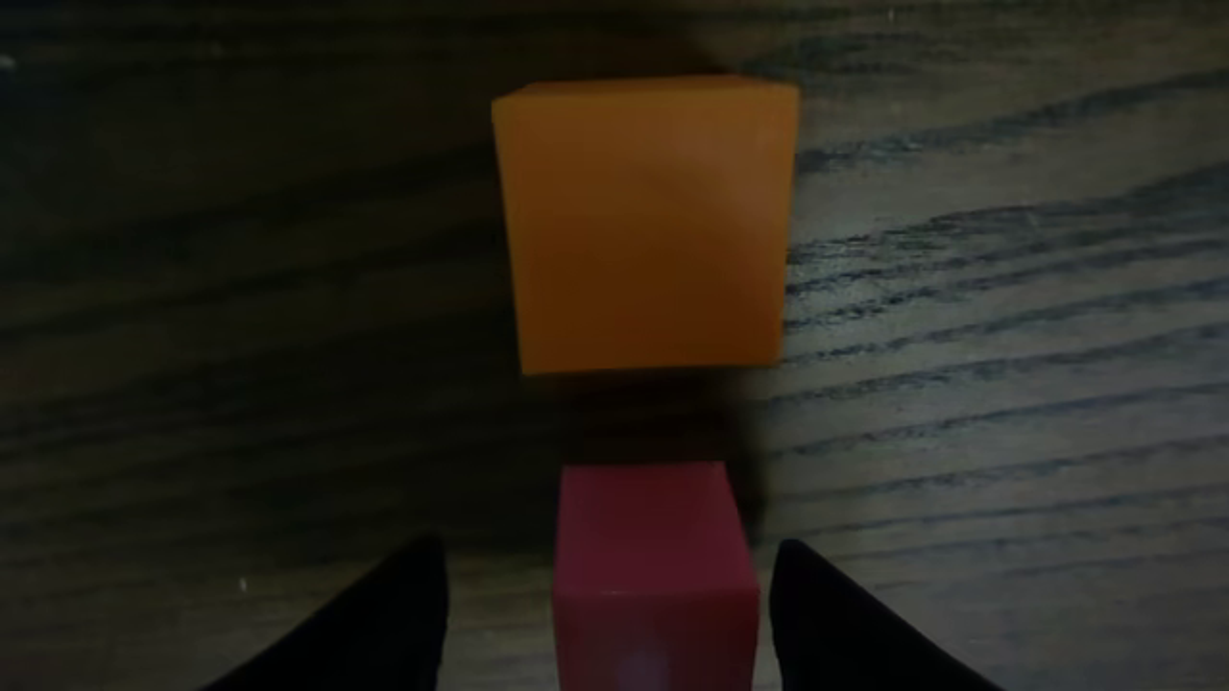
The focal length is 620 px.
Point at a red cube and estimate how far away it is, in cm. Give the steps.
Position in the image: (653, 572)
Edges: (554, 576), (755, 576)
Apparent size = 755 − 554 = 201 px
Real size ≈ 2.5 cm
Depth = focal length × real size / apparent size = 620 × 2.5 / 201 = 7.7 cm
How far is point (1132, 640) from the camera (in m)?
0.117
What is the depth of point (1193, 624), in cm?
11.5
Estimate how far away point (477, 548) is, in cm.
10.6
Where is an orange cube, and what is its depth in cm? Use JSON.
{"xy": [644, 219], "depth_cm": 5.6}
